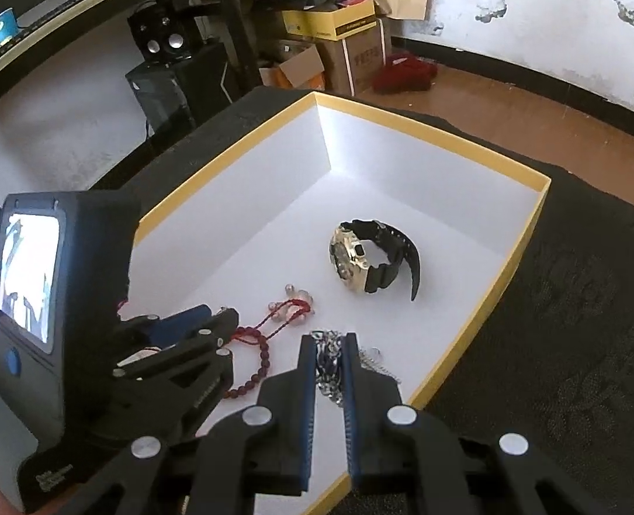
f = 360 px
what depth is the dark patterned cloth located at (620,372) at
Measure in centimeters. 21.4
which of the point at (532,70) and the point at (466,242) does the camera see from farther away point at (532,70)
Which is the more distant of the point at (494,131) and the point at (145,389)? point at (494,131)
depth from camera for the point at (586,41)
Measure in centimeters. 87.7
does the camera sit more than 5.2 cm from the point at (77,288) Yep.
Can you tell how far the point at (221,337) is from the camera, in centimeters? 21.1
